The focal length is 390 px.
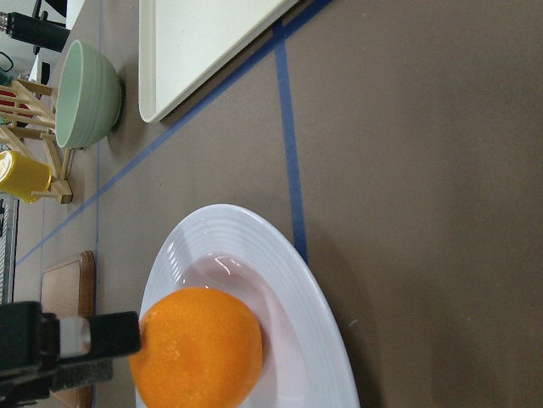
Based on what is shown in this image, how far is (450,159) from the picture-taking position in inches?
6.51

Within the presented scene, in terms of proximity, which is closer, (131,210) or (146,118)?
(146,118)

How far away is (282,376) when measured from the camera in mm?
219

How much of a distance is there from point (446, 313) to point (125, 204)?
391 millimetres

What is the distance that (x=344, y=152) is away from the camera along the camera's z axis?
0.210 metres

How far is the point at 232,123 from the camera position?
297mm

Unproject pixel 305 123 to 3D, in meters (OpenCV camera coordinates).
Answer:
(0.020, -0.047, 0.235)

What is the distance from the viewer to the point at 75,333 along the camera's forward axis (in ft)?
0.612

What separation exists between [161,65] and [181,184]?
13.8cm

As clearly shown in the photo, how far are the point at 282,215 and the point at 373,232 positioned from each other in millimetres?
69

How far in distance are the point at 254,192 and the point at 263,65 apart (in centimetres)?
8.9

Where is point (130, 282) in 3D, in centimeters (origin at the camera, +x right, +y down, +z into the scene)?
(-15.7, 8.9, 43.4)

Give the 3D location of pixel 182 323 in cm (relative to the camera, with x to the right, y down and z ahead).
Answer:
(-4.7, 6.4, 20.9)

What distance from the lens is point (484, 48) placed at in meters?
0.158

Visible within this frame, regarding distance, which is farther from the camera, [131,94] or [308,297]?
[131,94]

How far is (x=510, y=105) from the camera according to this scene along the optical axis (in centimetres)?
14.9

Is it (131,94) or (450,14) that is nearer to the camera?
(450,14)

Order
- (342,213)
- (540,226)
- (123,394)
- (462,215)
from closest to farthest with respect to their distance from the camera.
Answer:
1. (540,226)
2. (462,215)
3. (342,213)
4. (123,394)

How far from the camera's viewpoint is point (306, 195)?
23.0cm

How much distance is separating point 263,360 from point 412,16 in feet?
0.659

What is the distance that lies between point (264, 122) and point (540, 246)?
0.178 metres

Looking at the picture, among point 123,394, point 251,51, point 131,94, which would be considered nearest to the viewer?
point 251,51

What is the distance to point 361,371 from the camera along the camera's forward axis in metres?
0.191
